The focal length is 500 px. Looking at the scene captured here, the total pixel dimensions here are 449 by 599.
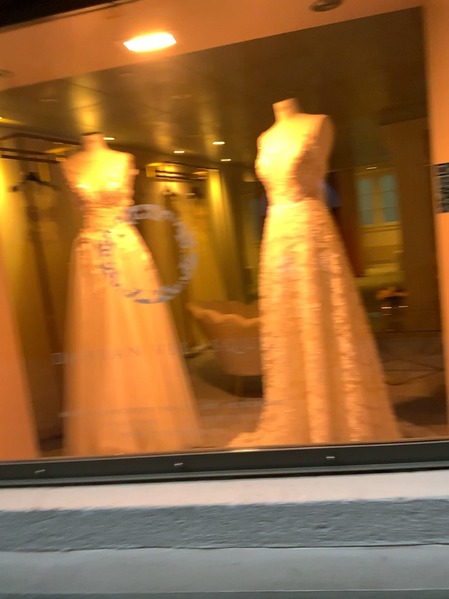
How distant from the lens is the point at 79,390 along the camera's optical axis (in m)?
2.57

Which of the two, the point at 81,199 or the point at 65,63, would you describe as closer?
the point at 65,63

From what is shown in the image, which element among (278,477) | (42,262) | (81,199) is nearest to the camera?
(278,477)

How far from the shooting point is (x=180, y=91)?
10.7 ft

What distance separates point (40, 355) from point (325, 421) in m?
1.92

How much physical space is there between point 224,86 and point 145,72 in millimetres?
727

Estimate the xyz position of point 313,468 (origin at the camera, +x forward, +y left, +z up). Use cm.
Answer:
(167, -30, -58)

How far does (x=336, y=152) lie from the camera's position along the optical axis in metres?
4.50

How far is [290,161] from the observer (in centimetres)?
227

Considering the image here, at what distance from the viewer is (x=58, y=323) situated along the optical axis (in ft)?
11.3

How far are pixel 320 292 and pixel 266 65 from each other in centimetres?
156

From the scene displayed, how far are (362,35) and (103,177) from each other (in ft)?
5.12

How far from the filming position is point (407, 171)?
4375mm

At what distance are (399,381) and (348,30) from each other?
2270 mm

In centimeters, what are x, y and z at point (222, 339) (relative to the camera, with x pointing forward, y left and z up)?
(354, 1, -33)

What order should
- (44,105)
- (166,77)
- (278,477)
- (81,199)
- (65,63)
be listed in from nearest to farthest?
(278,477), (65,63), (81,199), (166,77), (44,105)

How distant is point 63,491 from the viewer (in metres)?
1.73

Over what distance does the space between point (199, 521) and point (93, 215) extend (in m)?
1.55

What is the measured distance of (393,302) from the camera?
15.0ft

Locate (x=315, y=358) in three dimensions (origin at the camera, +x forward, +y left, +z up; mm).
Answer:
(2328, -430, -303)

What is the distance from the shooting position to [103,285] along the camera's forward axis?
2529 millimetres

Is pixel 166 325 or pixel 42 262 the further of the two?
pixel 42 262

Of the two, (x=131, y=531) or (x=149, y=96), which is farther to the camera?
(x=149, y=96)
